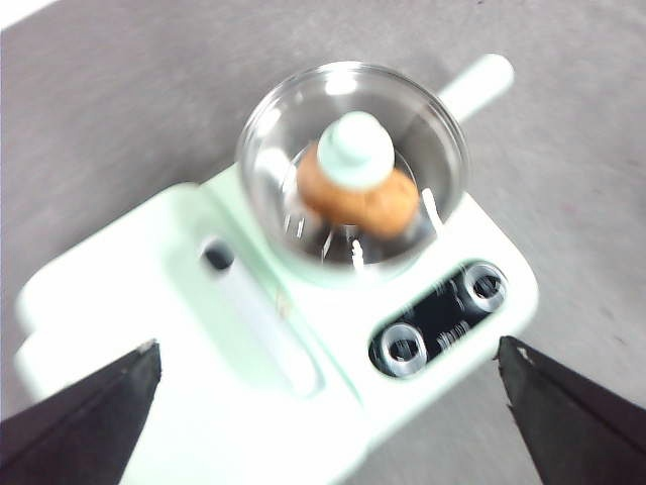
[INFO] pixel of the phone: No phone visible.
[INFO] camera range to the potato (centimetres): 31.7
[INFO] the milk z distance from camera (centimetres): Can't see any milk.
